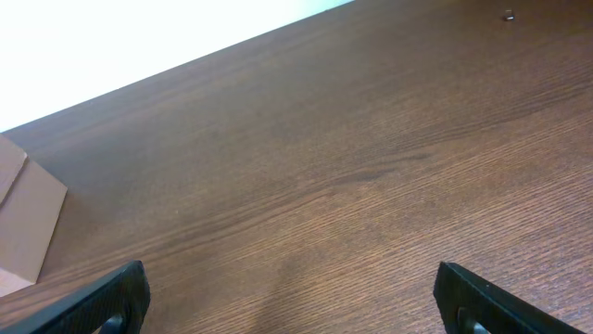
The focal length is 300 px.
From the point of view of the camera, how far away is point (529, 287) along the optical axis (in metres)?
0.20

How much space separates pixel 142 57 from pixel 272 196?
0.42 metres

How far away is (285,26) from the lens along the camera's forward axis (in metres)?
0.58

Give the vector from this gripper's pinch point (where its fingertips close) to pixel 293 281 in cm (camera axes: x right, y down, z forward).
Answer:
(0.0, 5.5, 14.0)

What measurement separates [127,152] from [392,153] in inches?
13.55

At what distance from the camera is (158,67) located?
56.2cm

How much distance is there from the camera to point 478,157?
0.27 metres

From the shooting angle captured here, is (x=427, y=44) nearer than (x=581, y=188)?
No

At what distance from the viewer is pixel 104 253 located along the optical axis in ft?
0.97

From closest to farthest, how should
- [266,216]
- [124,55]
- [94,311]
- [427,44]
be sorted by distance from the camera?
[94,311] → [266,216] → [427,44] → [124,55]

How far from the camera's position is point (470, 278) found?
0.08 meters

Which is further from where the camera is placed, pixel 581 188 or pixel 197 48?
pixel 197 48

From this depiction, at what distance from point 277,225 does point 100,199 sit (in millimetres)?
231

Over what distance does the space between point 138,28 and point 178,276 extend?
0.45 meters

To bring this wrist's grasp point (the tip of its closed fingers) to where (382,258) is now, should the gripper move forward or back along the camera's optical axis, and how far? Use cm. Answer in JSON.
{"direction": "forward", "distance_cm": 13.6}

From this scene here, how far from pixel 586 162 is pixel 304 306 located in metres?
0.26

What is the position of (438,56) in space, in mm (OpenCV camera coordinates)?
(192, -145, 396)

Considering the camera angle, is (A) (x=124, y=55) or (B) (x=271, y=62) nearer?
(B) (x=271, y=62)

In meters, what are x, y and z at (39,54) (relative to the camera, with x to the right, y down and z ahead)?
(-0.421, -0.184, 0.493)

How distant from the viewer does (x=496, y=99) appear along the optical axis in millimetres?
317

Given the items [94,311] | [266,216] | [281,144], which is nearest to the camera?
[94,311]

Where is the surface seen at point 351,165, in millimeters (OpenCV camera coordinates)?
(58, 0, 302)

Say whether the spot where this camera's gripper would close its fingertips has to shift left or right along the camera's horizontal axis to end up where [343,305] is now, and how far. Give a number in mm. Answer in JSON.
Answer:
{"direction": "right", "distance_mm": 36}

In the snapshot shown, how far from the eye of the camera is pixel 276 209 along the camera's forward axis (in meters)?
0.28

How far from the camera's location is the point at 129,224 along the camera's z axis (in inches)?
12.46

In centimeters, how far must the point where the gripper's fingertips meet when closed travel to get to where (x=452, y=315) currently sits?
4.7

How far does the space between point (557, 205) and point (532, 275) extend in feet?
0.21
